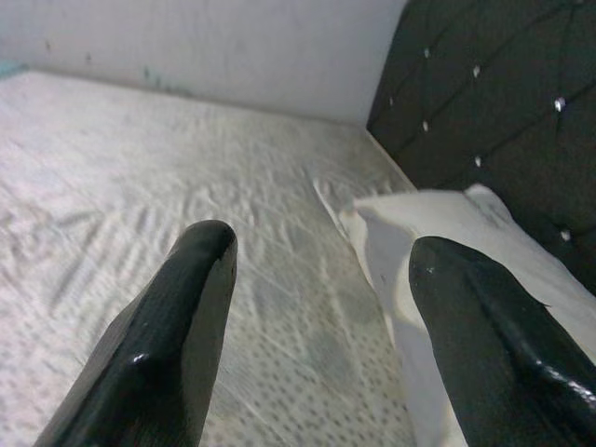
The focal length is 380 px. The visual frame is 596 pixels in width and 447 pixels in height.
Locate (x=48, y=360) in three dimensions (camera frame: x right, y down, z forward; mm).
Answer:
(-302, 164, 447)

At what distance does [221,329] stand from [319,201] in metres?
0.85

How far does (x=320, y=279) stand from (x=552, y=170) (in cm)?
47.7

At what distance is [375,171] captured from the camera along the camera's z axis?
3.833 feet

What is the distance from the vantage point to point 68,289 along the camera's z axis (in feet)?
1.77

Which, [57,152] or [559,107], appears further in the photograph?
[57,152]

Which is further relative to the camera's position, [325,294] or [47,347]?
[325,294]

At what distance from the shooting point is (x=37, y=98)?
3.480 ft

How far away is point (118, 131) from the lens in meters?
1.00

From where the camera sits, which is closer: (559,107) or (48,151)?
(559,107)

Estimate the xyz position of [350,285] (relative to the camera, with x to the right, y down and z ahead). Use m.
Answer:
(0.087, 0.115, 0.699)

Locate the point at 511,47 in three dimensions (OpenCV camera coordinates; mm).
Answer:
(454, -381, 826)

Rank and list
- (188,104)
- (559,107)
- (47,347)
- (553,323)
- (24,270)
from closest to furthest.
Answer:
(553,323) < (47,347) < (24,270) < (559,107) < (188,104)

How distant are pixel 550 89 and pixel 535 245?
0.32 m

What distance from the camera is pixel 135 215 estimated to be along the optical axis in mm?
718

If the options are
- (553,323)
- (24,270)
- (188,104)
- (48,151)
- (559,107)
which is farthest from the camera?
(188,104)

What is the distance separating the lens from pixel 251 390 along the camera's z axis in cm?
47.4

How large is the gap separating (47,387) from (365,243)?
525 mm

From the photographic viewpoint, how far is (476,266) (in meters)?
0.08

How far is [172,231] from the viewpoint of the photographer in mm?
702

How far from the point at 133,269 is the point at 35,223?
20.1 centimetres

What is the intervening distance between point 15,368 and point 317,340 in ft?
1.23

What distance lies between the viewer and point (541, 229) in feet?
2.35
